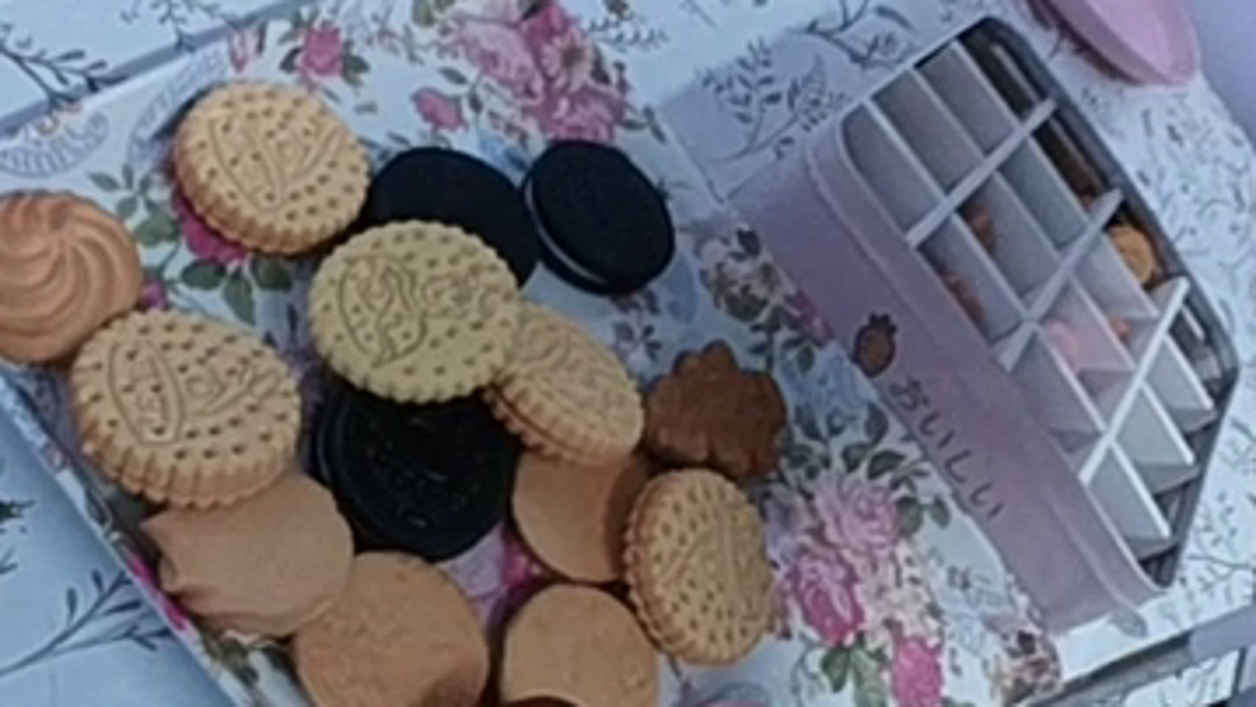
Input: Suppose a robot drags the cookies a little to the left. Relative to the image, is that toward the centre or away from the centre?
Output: away from the centre
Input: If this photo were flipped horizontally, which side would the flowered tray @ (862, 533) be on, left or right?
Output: left
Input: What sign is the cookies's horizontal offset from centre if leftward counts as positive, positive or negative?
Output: positive
